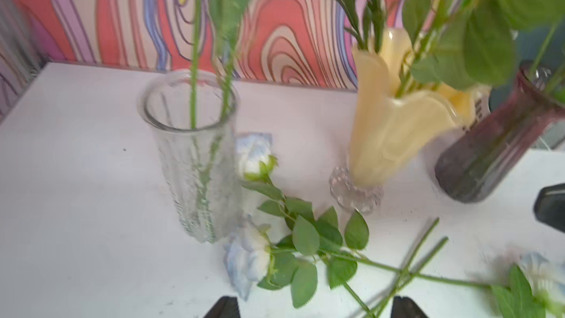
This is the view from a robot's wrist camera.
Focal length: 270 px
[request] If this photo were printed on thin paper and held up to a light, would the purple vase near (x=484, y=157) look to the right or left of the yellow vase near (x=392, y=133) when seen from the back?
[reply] left
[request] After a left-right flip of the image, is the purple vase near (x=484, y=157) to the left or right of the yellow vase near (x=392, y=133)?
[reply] left
